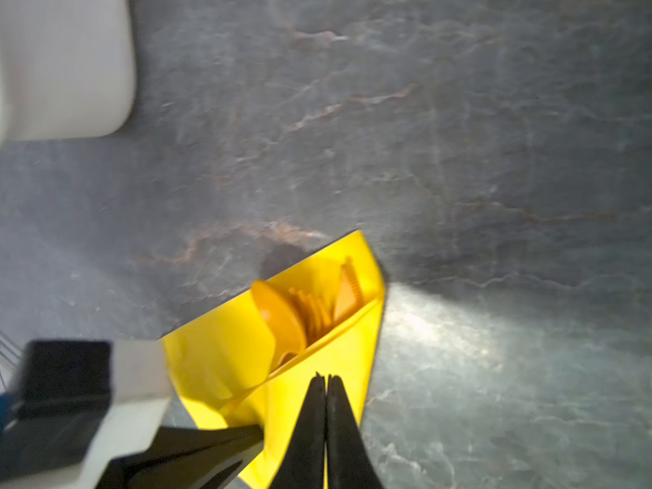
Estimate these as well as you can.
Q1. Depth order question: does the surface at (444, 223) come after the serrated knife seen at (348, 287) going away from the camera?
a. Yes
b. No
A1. b

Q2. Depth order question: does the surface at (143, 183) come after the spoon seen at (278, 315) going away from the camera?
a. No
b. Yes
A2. b

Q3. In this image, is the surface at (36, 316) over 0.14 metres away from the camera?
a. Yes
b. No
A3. a

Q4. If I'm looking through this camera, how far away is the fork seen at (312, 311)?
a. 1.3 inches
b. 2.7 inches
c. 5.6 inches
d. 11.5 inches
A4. c

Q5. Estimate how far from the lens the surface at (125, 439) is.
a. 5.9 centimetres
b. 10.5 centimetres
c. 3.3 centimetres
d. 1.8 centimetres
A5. b

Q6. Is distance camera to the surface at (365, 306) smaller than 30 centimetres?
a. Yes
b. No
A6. a

